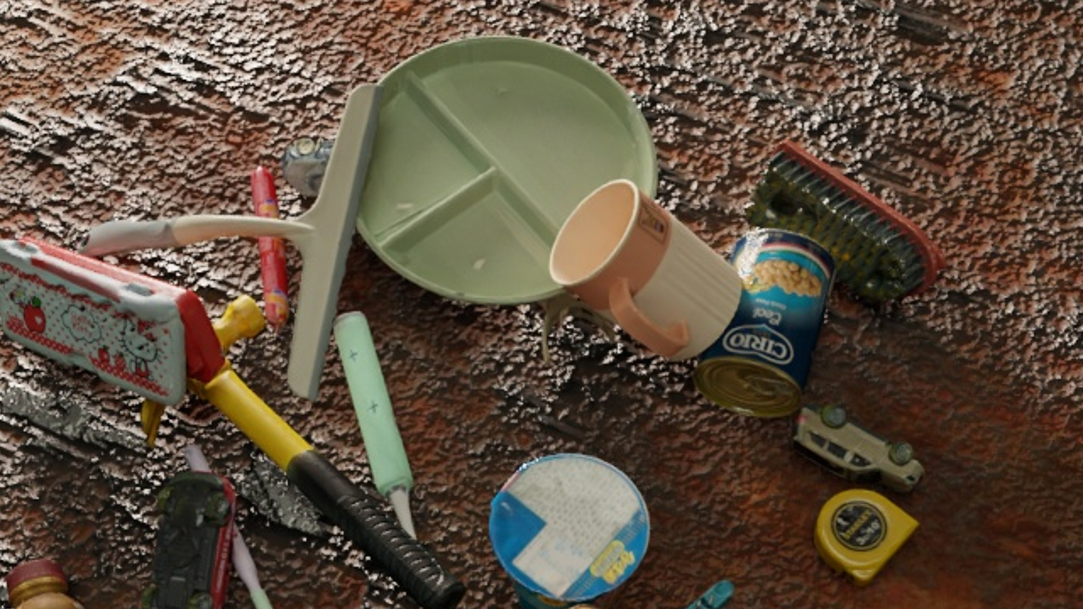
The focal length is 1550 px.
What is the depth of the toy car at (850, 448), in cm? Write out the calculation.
Edges: (797, 414), (920, 480)
True span parallel to the image plane ≈ 9.4 cm
Apparent span = √((920 - 797)² + (480 - 414)²) = 140 px
Distance from the camera = focal length × true span / apparent span = 1550 × 9.4 / 140 = 104.1 cm
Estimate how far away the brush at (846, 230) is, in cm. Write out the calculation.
Edges: (762, 176), (928, 289)
True span parallel to the image plane ≈ 14.4 cm
Apparent span = √((928 - 762)² + (289 - 176)²) = 201 px
Distance from the camera = focal length × true span / apparent span = 1550 × 14.4 / 201 = 111.0 cm
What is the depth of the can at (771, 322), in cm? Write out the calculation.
Edges: (793, 232), (739, 413)
True span parallel to the image plane ≈ 13.1 cm
Apparent span = √((793 - 739)² + (413 - 232)²) = 189 px
Distance from the camera = focal length × true span / apparent span = 1550 × 13.1 / 189 = 107.4 cm
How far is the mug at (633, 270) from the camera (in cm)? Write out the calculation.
Edges: (569, 214), (719, 337)
True span parallel to the image plane ≈ 13.0 cm
Apparent span = √((719 - 569)² + (337 - 214)²) = 194 px
Distance from the camera = focal length × true span / apparent span = 1550 × 13.0 / 194 = 103.9 cm
